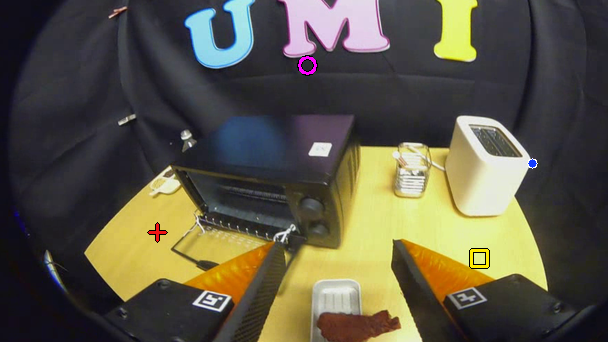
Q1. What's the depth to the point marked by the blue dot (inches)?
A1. 21.2 inches.

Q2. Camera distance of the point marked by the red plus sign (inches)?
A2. 19.9 inches.

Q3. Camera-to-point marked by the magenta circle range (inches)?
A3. 27.3 inches.

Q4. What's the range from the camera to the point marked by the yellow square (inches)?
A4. 11.2 inches.

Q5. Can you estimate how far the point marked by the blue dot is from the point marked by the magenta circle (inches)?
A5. 38.0 inches.

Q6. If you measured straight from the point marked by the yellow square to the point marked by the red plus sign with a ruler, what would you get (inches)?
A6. 29.0 inches.

